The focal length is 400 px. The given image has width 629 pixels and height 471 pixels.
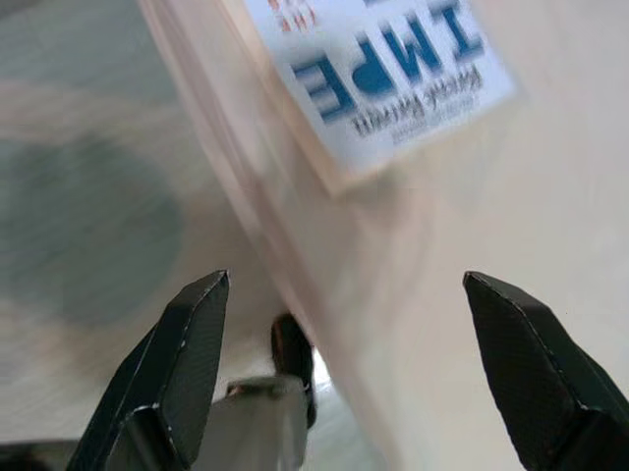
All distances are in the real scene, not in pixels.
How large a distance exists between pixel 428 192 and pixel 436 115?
31 millimetres

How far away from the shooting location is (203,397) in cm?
8.5

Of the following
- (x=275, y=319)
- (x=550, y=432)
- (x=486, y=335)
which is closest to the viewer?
(x=550, y=432)

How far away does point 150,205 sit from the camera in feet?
2.52

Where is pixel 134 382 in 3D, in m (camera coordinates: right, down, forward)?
(-0.032, 0.027, 0.070)

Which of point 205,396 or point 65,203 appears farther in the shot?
point 65,203

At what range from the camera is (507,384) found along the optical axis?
0.286 feet

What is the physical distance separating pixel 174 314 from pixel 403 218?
10.1 cm

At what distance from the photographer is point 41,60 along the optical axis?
0.80m

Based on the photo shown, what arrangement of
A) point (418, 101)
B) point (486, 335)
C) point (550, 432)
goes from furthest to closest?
point (418, 101) → point (486, 335) → point (550, 432)

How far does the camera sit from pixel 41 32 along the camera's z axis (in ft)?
2.62

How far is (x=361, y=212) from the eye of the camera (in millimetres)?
156

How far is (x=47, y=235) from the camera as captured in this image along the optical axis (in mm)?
777

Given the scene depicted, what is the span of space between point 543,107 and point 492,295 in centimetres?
11.2

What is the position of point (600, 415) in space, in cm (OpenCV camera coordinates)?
(4.7, 3.0, 6.4)

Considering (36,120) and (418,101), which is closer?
(418,101)

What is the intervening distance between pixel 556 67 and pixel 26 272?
35.37 inches

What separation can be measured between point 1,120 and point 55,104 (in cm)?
11.4

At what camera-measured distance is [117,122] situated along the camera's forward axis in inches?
31.24

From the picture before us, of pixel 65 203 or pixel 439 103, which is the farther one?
pixel 65 203

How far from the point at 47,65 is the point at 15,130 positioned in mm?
147

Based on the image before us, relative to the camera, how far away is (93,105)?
797 mm

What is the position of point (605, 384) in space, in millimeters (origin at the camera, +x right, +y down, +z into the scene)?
(52, 27, 70)
